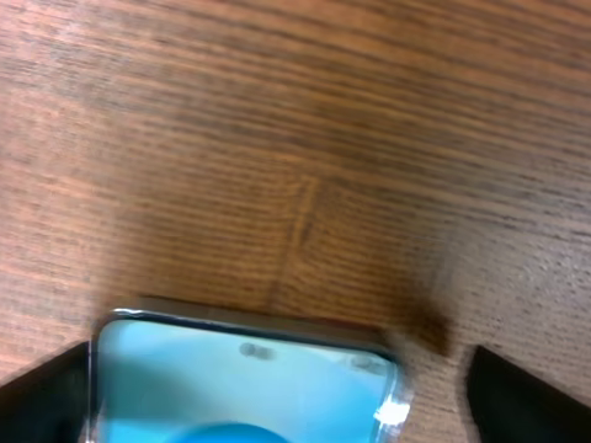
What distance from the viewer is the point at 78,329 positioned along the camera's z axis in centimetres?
9.6

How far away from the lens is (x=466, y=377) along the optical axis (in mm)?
93

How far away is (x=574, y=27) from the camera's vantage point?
8.4 cm

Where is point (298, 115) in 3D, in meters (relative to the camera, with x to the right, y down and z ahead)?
(0.001, -0.023, 0.085)

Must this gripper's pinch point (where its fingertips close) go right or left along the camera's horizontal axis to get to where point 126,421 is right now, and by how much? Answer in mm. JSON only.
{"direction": "left", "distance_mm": 36}

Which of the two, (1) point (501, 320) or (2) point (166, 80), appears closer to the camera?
(2) point (166, 80)

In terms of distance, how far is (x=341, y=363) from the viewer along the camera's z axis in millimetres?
92

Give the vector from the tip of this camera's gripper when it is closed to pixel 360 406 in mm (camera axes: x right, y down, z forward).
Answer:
(18, 10, 0)

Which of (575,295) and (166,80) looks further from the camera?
(575,295)

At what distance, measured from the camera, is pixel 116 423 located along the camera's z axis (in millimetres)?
91

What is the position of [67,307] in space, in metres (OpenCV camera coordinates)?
(-0.055, 0.021, 0.094)

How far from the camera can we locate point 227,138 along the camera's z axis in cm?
8.6

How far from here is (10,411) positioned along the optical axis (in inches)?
2.46

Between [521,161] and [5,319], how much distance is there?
0.416ft

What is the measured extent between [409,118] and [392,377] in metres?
0.060

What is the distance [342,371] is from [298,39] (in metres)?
0.073

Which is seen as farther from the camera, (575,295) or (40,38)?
(575,295)

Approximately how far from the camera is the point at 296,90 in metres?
0.084

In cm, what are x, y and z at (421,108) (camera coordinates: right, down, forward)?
(2.7, -2.4, 8.6)

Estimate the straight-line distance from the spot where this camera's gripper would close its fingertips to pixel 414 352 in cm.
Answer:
3.5

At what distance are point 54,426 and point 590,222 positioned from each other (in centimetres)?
12.6

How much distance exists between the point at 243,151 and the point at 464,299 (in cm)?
6.5

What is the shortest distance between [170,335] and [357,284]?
45 millimetres

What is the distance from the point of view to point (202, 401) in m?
0.091

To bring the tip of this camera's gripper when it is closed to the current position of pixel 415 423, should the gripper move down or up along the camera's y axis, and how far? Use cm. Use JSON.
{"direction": "down", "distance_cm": 2.2}
